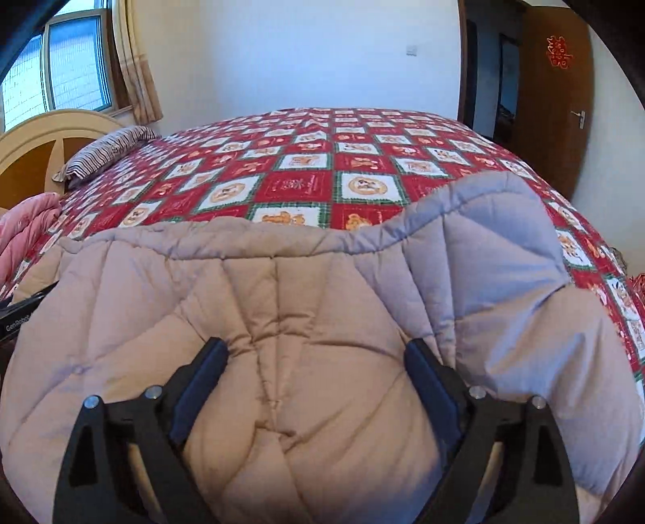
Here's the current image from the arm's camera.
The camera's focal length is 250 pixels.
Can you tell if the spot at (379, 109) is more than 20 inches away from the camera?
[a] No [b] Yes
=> b
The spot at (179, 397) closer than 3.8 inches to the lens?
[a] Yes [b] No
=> a
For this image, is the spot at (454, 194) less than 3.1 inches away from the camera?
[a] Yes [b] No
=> b
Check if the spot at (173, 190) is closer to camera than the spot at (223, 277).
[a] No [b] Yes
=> a
